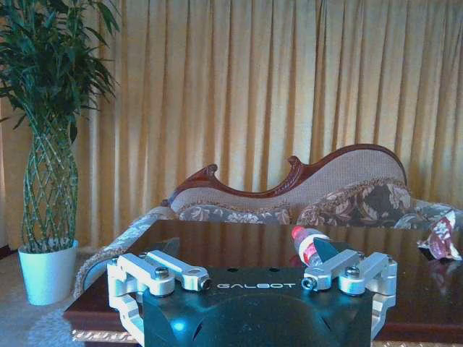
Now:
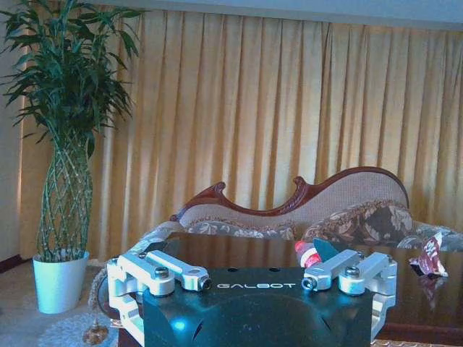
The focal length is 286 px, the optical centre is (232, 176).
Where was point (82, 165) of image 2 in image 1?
[65, 151]
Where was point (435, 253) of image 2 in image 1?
[448, 235]
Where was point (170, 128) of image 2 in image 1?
[158, 109]
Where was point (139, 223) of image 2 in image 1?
[130, 208]
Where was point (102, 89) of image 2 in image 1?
[81, 67]
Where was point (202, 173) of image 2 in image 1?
[194, 155]
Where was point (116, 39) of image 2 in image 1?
[95, 12]
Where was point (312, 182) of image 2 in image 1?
[307, 162]
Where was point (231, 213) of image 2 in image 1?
[224, 196]
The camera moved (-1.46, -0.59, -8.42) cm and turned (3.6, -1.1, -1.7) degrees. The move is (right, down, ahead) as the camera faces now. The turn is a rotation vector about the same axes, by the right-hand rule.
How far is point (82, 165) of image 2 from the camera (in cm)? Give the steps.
Same point in image 1: (65, 151)
Lens distortion: small
With the camera's turn undone = (65, 151) rotated by (-3.6, 1.1, 1.7) degrees = (73, 164)
Disparity in x = 73 - 82 = -9 px, too small to triangulate
Depth by eye ≈ 193.6 cm
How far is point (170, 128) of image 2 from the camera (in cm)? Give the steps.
Same point in image 1: (158, 109)
Lens distortion: small
With the camera's turn undone = (158, 109) rotated by (-3.6, 1.1, 1.7) degrees = (166, 126)
Disparity in x = 166 - 170 = -4 px, too small to triangulate
Depth by eye ≈ 254.0 cm
